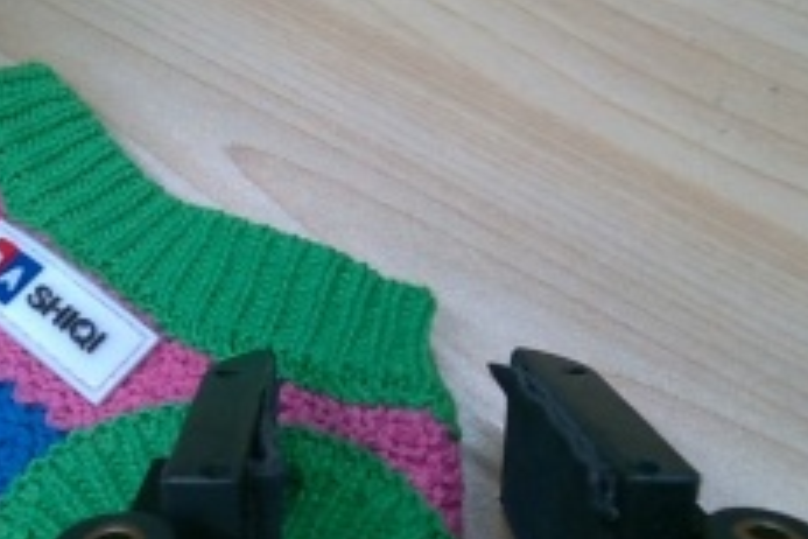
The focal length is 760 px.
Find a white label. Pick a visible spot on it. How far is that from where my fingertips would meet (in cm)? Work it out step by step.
Where the fingertips would meet: at (387, 404), depth ≈ 11.2 cm
White label: at (22, 285), depth ≈ 12.5 cm
Forward = object depth − fingertip depth = 12.5 − 11.2 = 1.3 cm
Right of the fingertips ≈ -5.9 cm
Down from the fingertips ≈ -1.9 cm
Distance = √(forward² + right² + down²) = √(1.3² + (-5.9)² + (-1.9)²) = 6.3 cm
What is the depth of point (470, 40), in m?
0.152
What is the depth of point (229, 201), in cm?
13.8
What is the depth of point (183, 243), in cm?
11.7
